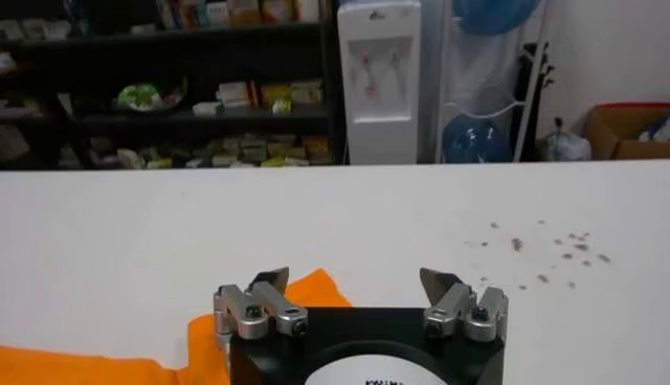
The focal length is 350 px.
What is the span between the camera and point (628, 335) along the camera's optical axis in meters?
0.245

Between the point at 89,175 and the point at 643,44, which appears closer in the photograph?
the point at 89,175

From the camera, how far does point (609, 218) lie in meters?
0.345

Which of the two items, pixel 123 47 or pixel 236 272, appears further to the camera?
pixel 123 47

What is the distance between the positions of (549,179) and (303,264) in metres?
0.307

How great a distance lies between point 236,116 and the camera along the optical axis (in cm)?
159.0

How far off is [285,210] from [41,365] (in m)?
0.248

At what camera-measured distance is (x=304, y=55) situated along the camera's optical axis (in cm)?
165.0

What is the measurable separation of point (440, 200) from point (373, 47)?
3.375 ft

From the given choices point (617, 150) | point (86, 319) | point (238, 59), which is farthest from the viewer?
point (238, 59)

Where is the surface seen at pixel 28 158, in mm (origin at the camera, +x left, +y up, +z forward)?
(1961, 239, 2175)

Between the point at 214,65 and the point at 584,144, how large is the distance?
1.744 metres

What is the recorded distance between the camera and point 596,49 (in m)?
1.469

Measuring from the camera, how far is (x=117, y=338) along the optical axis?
0.285 metres

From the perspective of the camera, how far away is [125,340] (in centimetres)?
28.2

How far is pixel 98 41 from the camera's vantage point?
1.521 metres

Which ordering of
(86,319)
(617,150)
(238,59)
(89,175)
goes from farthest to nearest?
(238,59)
(617,150)
(89,175)
(86,319)

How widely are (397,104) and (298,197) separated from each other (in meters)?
1.071

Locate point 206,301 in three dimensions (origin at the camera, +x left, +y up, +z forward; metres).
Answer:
(0.117, -0.094, 0.307)

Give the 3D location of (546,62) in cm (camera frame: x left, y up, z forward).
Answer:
(-89.9, 57.9, 148.4)

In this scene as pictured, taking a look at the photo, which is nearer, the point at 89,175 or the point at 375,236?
the point at 375,236

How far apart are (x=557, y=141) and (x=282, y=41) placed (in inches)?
51.89

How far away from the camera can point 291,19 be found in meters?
1.470
